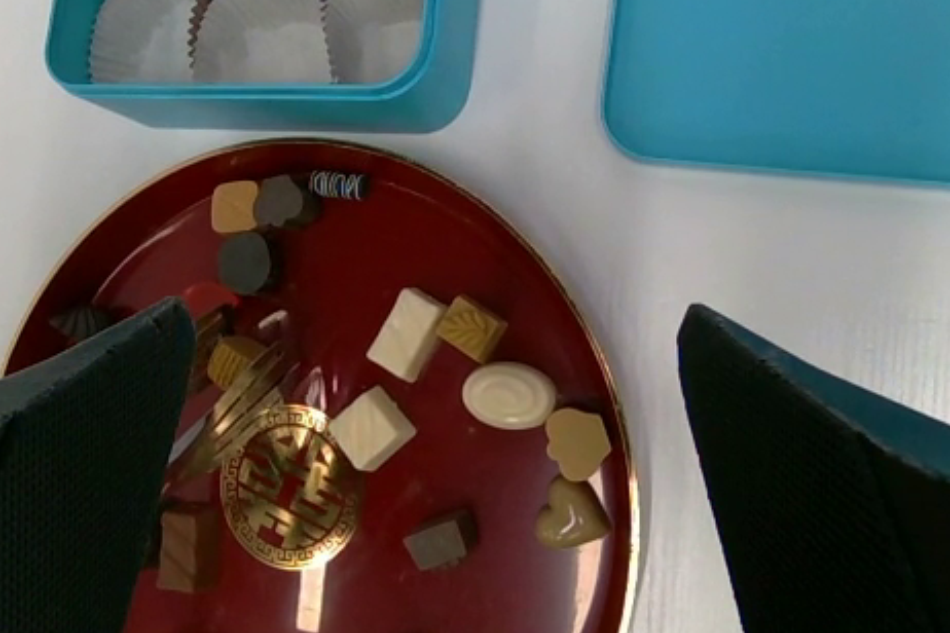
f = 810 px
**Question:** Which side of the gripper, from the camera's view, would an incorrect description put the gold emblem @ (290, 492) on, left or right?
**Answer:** Right

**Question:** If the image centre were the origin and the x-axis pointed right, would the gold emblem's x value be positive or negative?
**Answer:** Negative

